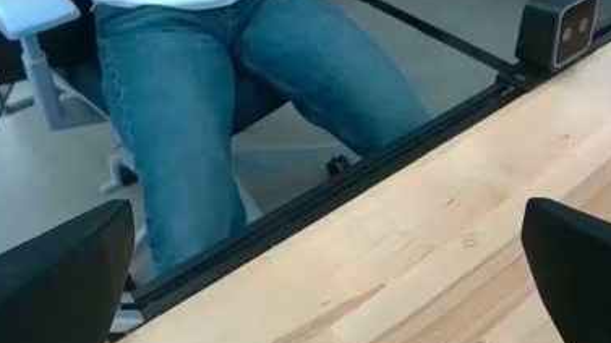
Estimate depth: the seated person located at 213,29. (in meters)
~0.628 meters
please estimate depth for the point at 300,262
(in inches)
~10.4 inches
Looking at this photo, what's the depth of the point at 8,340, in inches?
~2.6 inches
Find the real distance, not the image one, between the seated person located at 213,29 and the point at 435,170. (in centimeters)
~41.0 centimeters
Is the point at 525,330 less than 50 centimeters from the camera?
Yep
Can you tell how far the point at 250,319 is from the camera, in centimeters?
~24.5 centimeters
